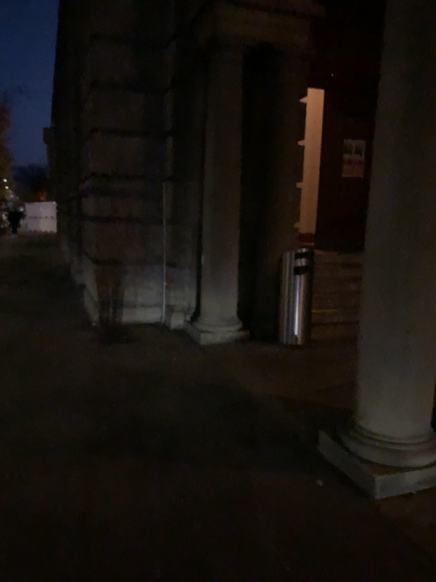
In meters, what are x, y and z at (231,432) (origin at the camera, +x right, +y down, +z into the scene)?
(0.09, 0.95, 3.15)

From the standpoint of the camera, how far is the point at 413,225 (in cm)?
239

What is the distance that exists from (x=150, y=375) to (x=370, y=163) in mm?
2581

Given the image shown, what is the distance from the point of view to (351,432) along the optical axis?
2.74 metres

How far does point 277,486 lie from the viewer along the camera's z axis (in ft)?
8.32

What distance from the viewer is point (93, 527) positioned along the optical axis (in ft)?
7.18

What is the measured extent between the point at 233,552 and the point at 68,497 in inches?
34.7

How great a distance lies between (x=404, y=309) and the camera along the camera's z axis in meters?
2.48

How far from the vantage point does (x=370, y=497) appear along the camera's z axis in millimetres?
2445

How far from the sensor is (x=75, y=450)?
2.88m

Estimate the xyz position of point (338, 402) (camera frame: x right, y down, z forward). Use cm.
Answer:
(92, 89, 369)

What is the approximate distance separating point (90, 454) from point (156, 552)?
36.6 inches

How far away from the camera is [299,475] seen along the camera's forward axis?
2650 millimetres

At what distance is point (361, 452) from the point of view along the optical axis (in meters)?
2.63

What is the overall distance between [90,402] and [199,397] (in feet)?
2.65

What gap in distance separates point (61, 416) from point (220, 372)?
1.47 metres

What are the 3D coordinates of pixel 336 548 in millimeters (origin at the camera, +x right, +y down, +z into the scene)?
(509, 1125, 2084)
